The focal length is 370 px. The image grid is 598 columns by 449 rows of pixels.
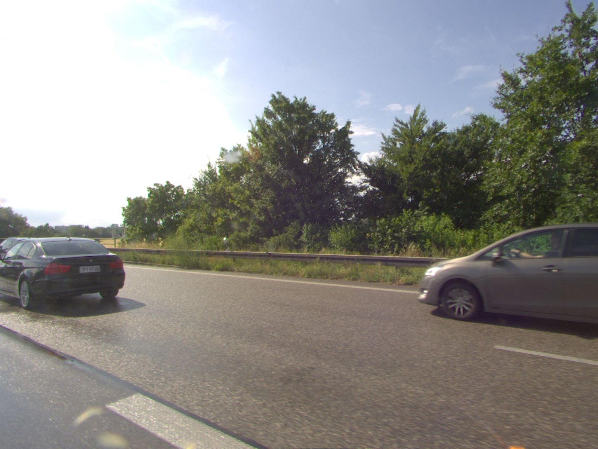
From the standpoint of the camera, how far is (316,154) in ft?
64.0

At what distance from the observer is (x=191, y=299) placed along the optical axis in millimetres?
8549

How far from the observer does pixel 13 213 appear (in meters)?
66.3

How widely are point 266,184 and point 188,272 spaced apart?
804 centimetres

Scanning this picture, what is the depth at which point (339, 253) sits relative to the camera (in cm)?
1328

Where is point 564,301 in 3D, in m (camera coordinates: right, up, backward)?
(3.88, -1.08, -5.12)

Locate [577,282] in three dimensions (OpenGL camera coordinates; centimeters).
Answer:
(402, -80, -504)

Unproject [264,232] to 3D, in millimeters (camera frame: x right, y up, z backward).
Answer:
(-1842, -422, -19703)

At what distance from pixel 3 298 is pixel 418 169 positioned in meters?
16.9

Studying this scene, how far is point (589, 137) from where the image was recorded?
11.7 metres

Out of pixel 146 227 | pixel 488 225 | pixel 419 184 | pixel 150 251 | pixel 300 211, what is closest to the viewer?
pixel 488 225

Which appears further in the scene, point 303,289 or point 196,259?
point 196,259

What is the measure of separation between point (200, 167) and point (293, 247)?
36.1ft

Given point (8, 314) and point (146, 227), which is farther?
point (146, 227)

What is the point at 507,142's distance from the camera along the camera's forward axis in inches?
518

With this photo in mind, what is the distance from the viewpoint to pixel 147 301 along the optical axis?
8.40m

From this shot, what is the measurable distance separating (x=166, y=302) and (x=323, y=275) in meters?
6.10

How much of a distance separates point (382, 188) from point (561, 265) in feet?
45.7

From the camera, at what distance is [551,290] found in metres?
5.23

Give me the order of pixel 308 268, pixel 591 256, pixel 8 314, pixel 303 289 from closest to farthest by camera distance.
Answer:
pixel 591 256 → pixel 8 314 → pixel 303 289 → pixel 308 268

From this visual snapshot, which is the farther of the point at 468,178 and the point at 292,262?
the point at 468,178

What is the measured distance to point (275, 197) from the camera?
777 inches

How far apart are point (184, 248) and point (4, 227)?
67.9 metres
